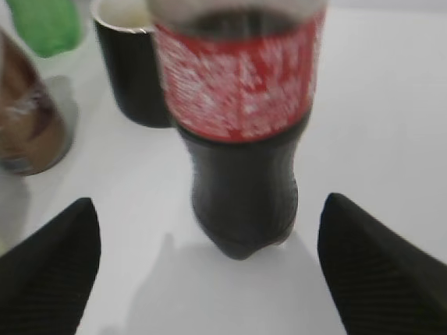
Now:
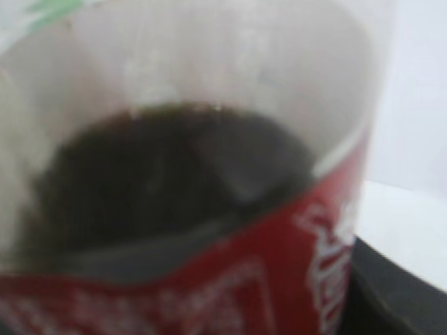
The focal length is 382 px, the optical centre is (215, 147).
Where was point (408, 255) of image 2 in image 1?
[406, 56]
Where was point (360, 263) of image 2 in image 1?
on the gripper
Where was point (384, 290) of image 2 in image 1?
on the gripper
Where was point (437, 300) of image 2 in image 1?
on the gripper
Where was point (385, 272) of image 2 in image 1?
on the gripper
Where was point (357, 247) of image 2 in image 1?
on the gripper
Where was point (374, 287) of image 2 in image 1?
on the gripper
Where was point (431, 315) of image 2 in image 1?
on the gripper
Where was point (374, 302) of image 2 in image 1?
on the gripper
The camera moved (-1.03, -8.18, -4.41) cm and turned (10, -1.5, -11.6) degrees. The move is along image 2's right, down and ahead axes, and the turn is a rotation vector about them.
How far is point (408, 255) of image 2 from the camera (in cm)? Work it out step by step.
Same point in image 1: (406, 56)
Lens distortion: small
Corrected for the turn = (406, 56) rotated by (-10, 1.5, 11.6) degrees = (423, 164)
Parallax in y = 164 − 255 = -91 px
Pixels from centre = 164 − 147 = 17 px
Depth = (focal length × move down − pixels from centre × move ahead) / parallax = (382 × (-8.18) − 17 × (-4.41)) / (-91) = (-3124.76 − (-74.97)) / (-91) = -3049.79 / (-91) = 33.5 cm
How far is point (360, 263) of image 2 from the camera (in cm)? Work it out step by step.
Same point in image 1: it moves with the camera, so can't triangulate
Estimated depth ≈ 8.1 cm
